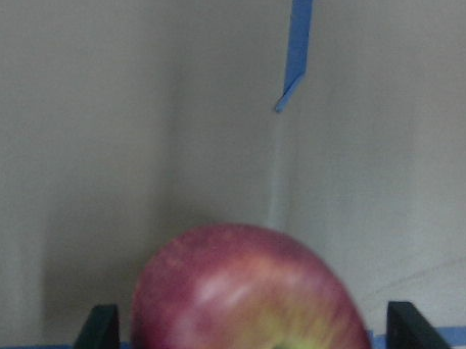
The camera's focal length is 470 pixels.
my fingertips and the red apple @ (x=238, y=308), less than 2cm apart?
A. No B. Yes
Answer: B
